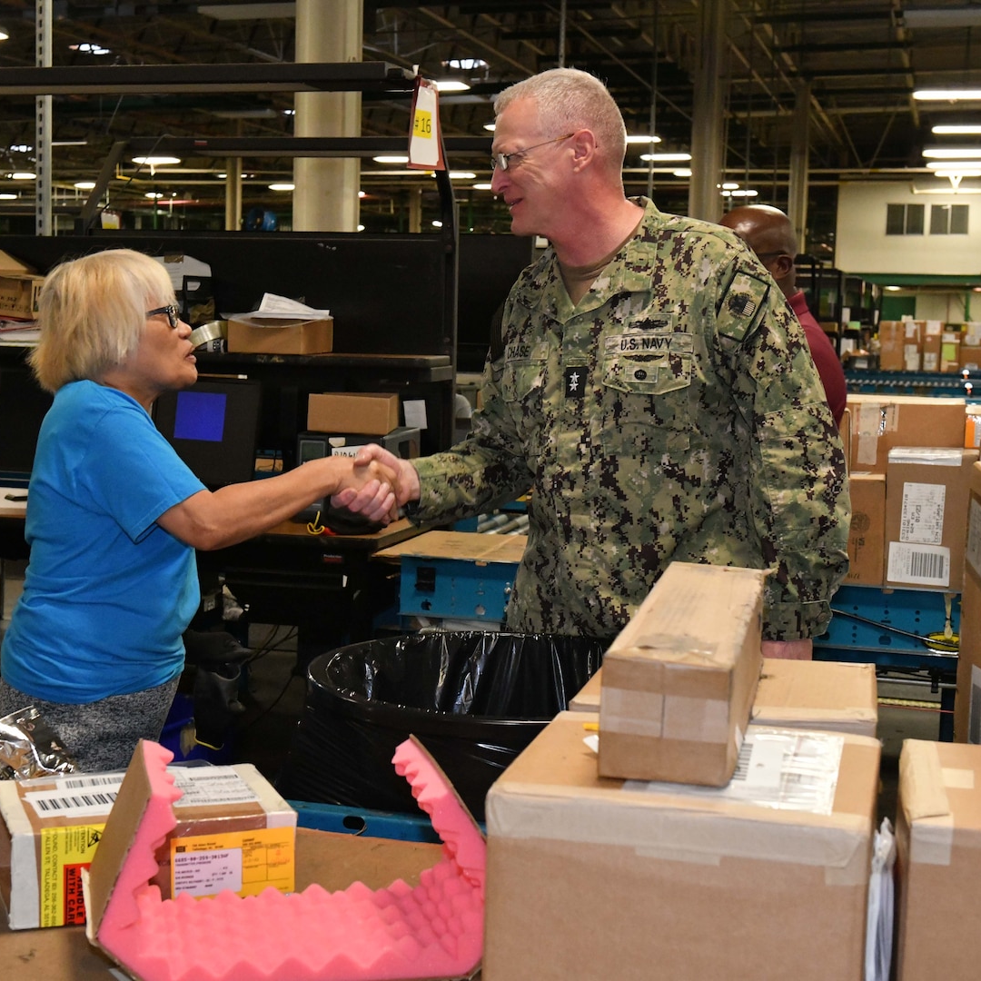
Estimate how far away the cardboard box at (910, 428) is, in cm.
412.5
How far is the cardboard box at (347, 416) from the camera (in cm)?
430.9
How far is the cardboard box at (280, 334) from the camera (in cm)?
445.1
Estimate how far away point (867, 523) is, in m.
3.873
